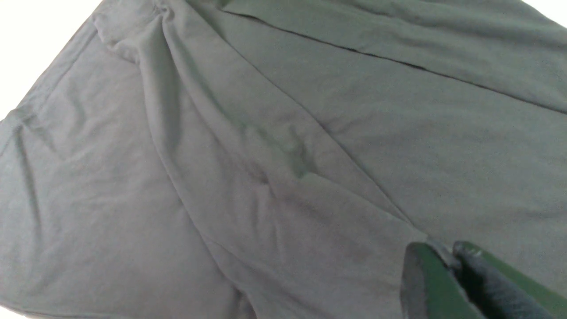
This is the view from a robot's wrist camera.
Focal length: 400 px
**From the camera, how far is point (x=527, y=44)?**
Depth: 40.4 centimetres.

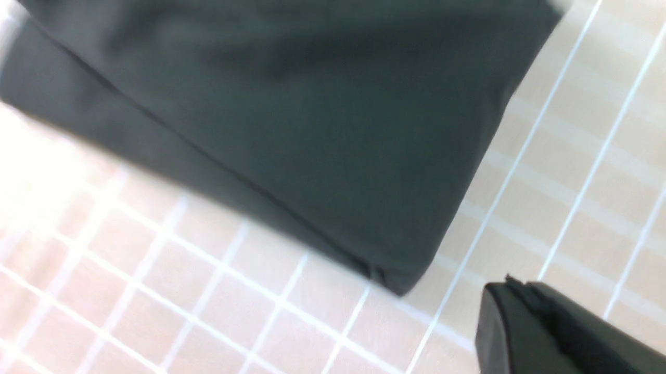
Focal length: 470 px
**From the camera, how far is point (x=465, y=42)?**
Depth: 28.3 centimetres.

